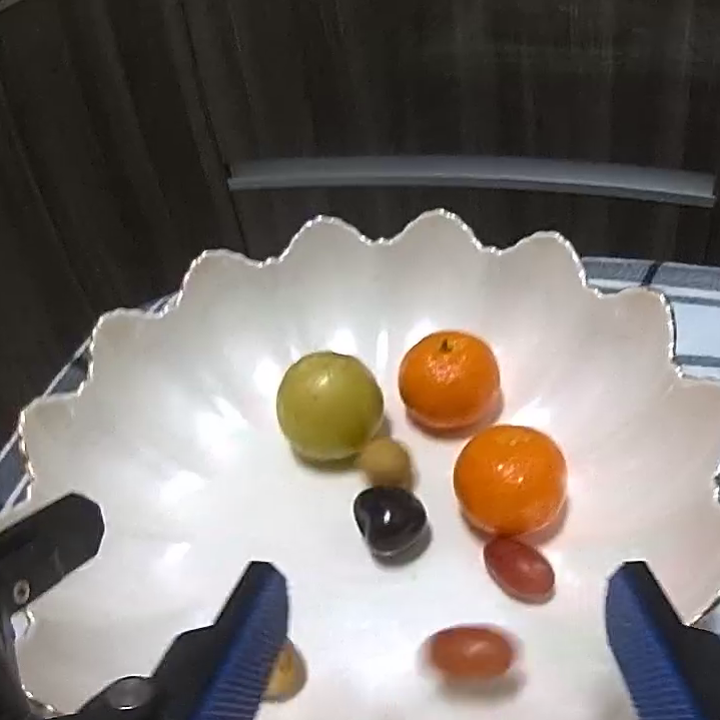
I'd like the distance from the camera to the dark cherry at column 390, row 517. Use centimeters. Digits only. 23.2
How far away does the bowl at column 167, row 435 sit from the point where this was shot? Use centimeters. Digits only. 27.8
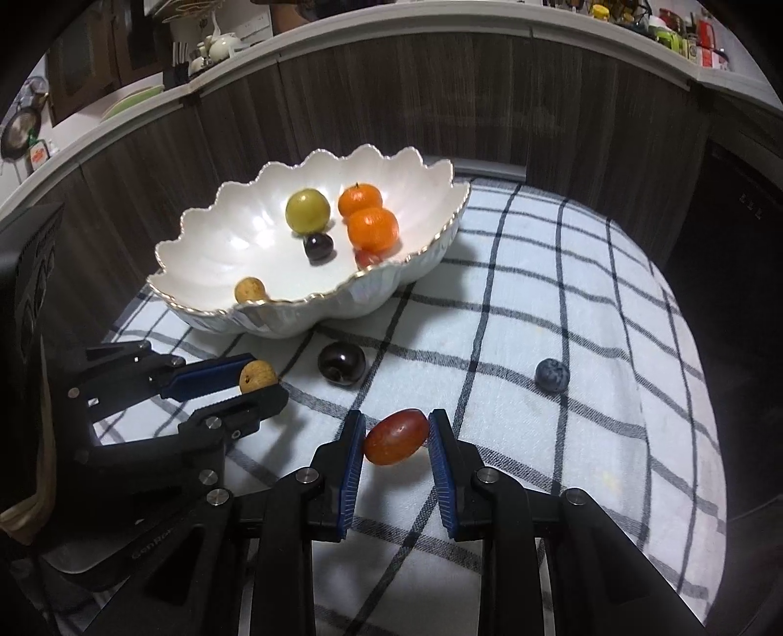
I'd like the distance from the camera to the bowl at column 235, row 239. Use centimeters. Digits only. 29.1
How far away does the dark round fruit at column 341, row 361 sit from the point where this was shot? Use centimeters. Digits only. 17.2
